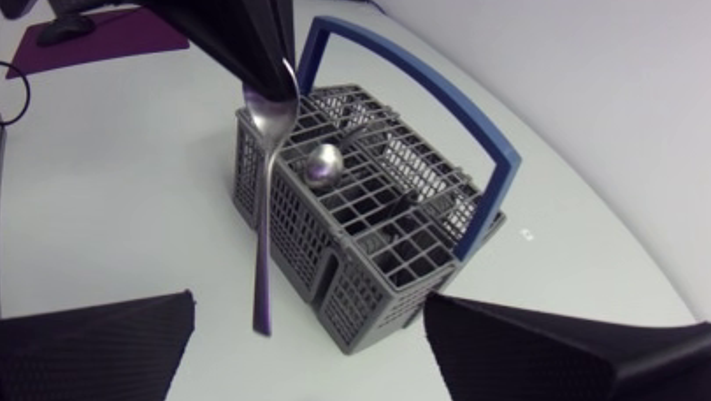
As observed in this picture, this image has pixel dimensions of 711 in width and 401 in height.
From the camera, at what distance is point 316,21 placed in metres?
0.318

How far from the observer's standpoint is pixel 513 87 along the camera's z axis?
2.523 feet

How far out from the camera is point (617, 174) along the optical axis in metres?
0.629

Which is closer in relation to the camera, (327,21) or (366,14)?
(327,21)

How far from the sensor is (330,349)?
1.106 ft

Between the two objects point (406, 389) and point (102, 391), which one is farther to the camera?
point (406, 389)

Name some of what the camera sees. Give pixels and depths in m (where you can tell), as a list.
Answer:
- basket (383, 229): 0.295 m
- spoon (267, 203)

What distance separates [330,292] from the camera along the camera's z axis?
314mm

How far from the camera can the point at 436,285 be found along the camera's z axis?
29.6cm

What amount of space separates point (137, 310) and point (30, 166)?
46.3 cm

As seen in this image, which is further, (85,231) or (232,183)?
(232,183)

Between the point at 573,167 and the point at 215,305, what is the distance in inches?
27.13

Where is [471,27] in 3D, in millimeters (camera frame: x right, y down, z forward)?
(264, -379, 802)

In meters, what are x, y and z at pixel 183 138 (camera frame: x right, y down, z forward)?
(-0.217, -0.080, 0.470)

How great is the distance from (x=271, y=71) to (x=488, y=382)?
130mm

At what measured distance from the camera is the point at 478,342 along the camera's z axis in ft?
0.254

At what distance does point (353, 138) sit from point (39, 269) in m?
0.330

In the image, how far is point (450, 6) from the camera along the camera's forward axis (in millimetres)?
827
